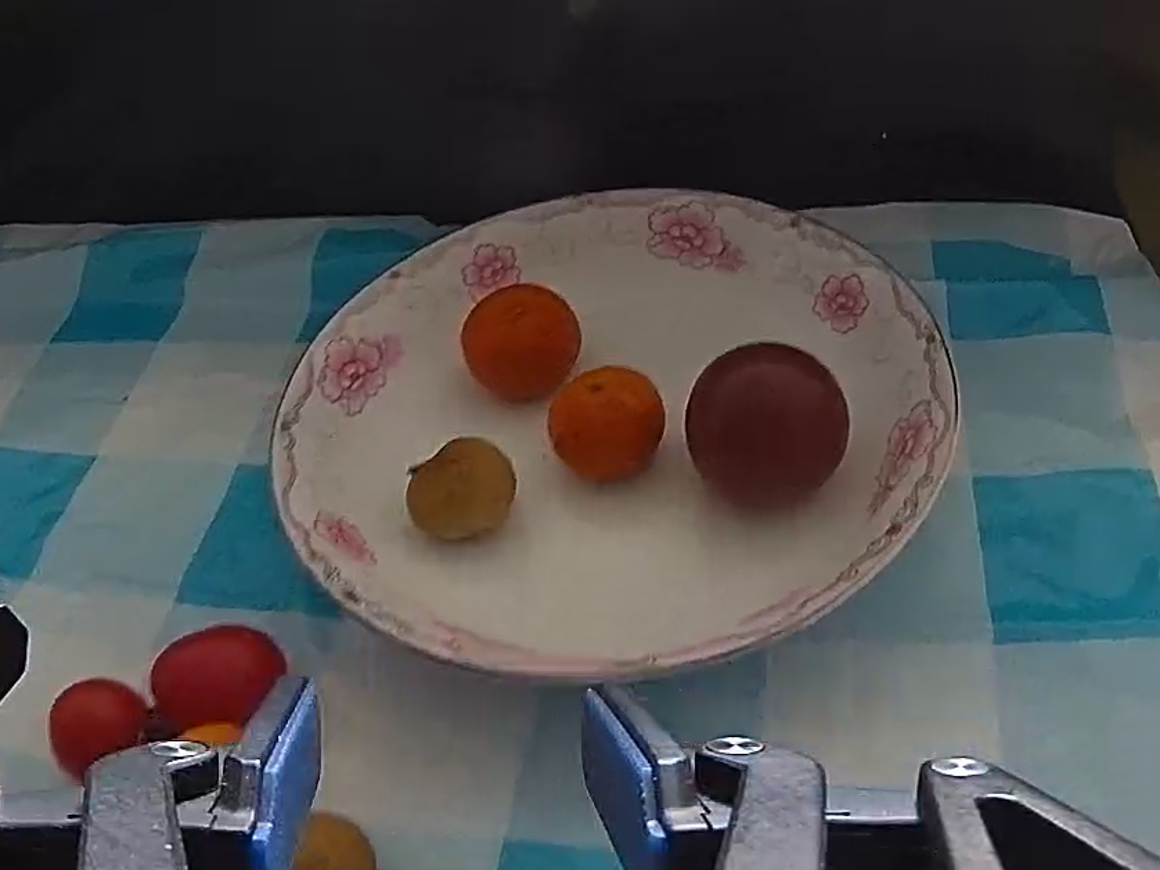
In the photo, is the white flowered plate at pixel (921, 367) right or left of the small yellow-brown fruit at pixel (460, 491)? Right
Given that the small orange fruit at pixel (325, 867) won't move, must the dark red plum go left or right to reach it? Left
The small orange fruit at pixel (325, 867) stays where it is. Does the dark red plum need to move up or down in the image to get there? Down
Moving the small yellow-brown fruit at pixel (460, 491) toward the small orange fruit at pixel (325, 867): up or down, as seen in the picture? Down
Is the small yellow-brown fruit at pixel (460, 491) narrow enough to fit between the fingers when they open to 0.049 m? Yes
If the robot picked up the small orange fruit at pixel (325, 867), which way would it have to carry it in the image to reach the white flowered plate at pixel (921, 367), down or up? Up
